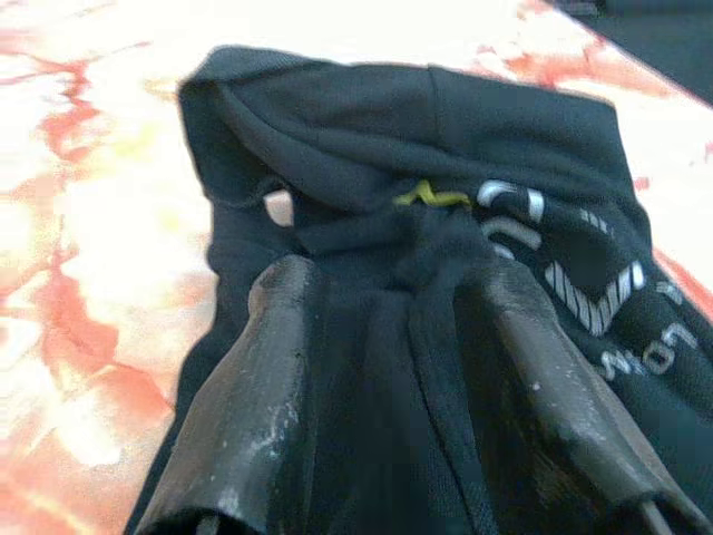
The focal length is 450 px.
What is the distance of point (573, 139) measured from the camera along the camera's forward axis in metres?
0.172

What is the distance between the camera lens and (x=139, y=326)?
0.577ft

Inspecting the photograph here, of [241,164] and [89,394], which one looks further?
[241,164]

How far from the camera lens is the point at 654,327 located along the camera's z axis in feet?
0.435

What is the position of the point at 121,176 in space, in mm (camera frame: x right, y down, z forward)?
(-135, -53, 255)

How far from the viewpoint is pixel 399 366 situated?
129mm

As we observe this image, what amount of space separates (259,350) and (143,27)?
53.8 cm

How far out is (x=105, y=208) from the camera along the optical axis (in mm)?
233

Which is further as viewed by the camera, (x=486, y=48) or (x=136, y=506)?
(x=486, y=48)

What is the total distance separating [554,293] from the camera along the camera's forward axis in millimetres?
157

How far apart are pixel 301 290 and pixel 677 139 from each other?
0.979 feet

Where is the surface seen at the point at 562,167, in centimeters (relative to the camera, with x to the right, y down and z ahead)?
(7.7, -3.8, 16.7)

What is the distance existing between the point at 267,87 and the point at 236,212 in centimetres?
5.2

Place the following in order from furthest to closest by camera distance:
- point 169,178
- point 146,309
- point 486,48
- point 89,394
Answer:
point 486,48 > point 169,178 > point 146,309 > point 89,394

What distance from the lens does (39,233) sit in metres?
0.220

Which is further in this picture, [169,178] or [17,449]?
[169,178]

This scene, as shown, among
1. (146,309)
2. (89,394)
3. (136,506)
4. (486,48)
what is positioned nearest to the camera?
(136,506)

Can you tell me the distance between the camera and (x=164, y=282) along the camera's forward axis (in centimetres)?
19.2

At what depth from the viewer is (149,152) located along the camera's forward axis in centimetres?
27.4

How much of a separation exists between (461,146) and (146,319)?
5.50 inches

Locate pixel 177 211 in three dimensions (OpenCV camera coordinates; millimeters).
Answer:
(-92, -30, 229)

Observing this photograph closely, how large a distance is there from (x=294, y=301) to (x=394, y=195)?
0.101 meters

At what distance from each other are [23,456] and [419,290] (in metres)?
0.137
